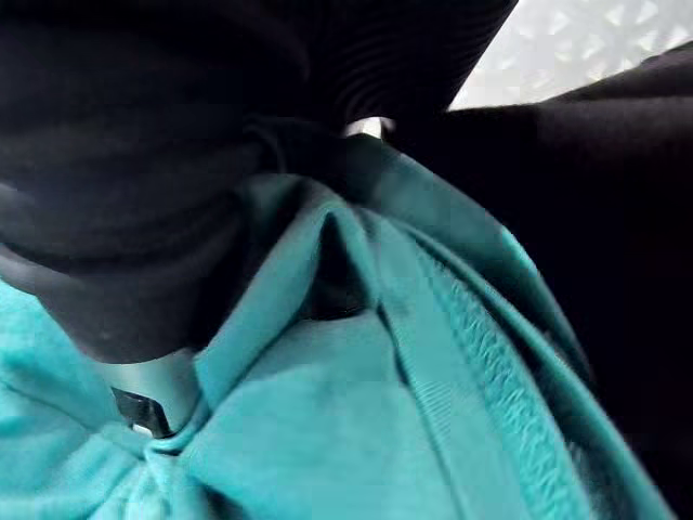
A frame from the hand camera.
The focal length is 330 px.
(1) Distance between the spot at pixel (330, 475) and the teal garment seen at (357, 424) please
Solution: 0.6 in
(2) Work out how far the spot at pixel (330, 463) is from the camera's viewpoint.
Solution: 2.6 in
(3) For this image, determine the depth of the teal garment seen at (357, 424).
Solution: 2.4 in
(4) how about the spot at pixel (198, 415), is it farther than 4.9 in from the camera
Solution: no
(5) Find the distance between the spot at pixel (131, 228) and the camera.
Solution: 1.9 in
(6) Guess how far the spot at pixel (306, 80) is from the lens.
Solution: 2.8 in
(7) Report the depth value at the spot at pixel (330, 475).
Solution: 2.6 in
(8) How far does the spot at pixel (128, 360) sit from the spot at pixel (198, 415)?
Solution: 0.7 in
